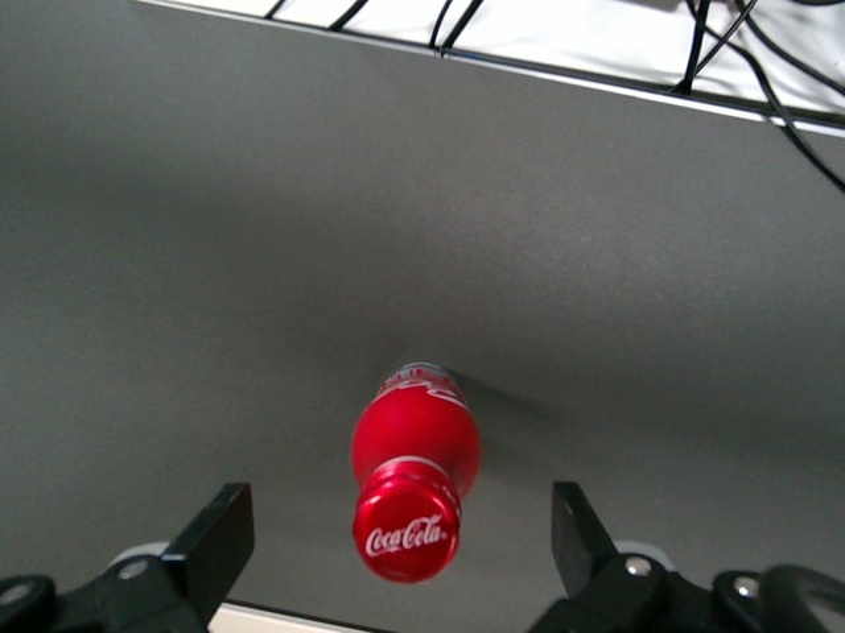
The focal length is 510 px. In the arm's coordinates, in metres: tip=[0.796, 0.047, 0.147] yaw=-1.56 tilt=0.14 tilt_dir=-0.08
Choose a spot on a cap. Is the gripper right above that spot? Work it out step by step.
Cap: pixel (405, 526)
Spot straight below the gripper: (396, 491)
Gap right in the image ≈ 0.003 m
Gap up in the image ≈ -0.005 m
Image right, in the arm's axes = (cos(yaw), sin(yaw)) = (cos(-1.56), sin(-1.56)) = (0.011, -1.000)
Image up, in the arm's axes = (-sin(yaw), cos(yaw)) = (1.000, 0.011)
Move = gap right × image right + gap up × image up = 0.003 × (0.011, -1.000) + (-0.005) × (1.000, 0.011) = (-0.005, -0.003) m
Target = tip + move = (0.796, 0.047) + (-0.005, -0.003) = (0.791, 0.044) m
Distance to move = √((-0.005)² + (-0.003)²) = 0.006 m
Lined up (within 0.02 m)? 0.006 < 0.02, so yes
